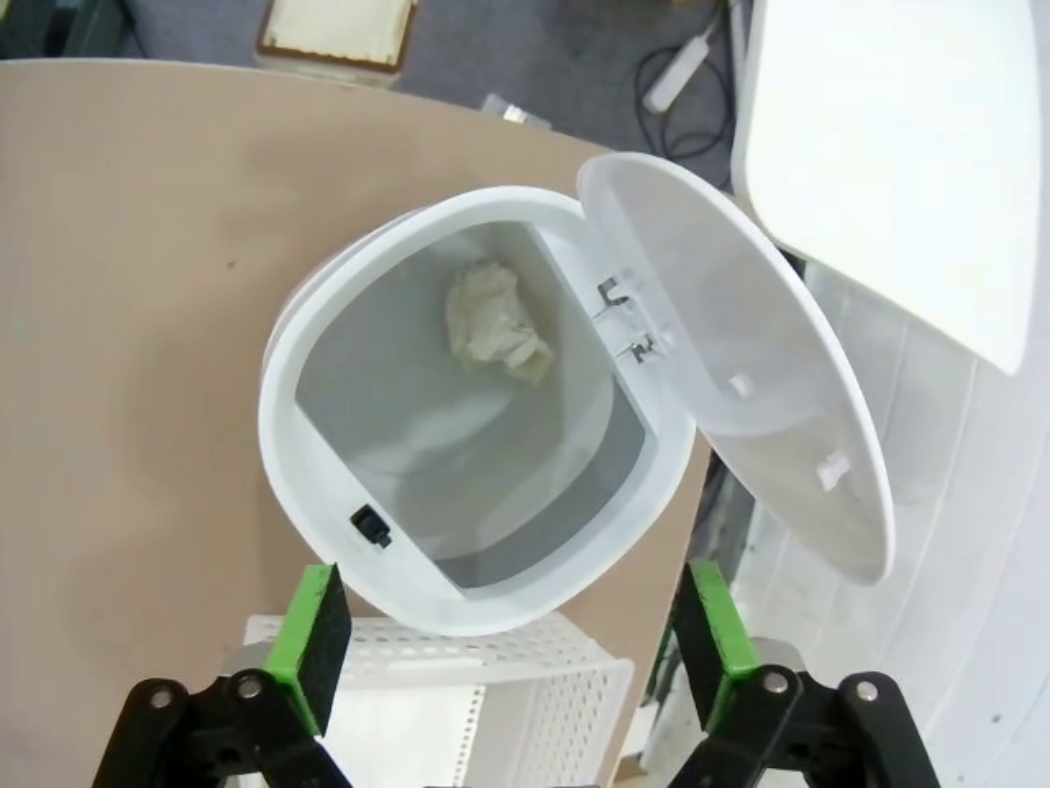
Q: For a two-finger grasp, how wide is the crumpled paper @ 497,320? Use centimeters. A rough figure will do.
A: Approx. 4 cm.
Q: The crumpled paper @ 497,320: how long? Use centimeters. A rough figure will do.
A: Approx. 6 cm.
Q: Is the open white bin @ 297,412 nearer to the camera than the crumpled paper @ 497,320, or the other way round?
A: The open white bin.
